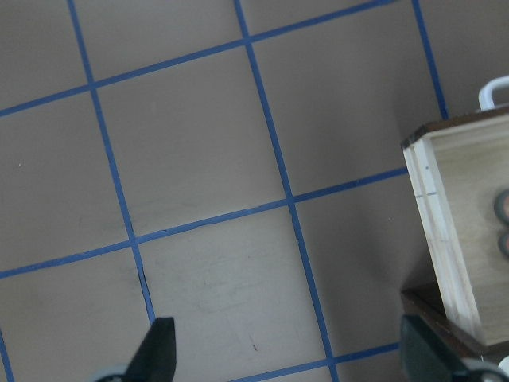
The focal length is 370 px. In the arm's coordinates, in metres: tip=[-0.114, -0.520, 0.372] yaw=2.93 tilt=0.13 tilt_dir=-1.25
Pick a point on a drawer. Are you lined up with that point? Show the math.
Drawer: at (445, 238)
Going straight down, the gripper lands at: (282, 232)
Error right in the image ~ 0.165 m
Error up in the image ~ 0.009 m
Image right, in the arm's axes = (cos(yaw), sin(yaw)) = (cos(2.93), sin(2.93)) = (-0.978, 0.210)
Image up, in the arm's axes = (-sin(yaw), cos(yaw)) = (-0.210, -0.978)
Move = error right * image right + error up * image up = 0.165 * (-0.978, 0.210) + 0.009 * (-0.210, -0.978) = (-0.163, 0.026) m
Target = tip + move = (-0.114, -0.520) + (-0.163, 0.026) = (-0.277, -0.494) m
Distance to move = sqrt((-0.163)**2 + 0.026**2) = 0.165 m
Lined up (within 0.02 m)? 0.165 >= 0.02, so no
